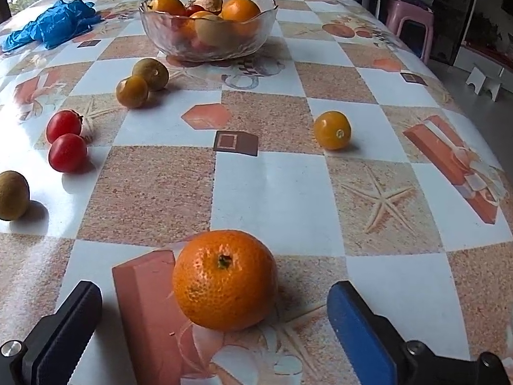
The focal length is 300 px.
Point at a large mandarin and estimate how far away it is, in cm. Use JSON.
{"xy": [225, 280], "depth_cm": 9.2}
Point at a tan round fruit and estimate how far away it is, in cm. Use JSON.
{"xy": [9, 195], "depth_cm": 12.7}
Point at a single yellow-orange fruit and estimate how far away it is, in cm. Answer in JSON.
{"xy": [332, 129], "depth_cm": 15.9}
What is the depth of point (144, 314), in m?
0.113
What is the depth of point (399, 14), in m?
1.094
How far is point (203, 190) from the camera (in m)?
0.152
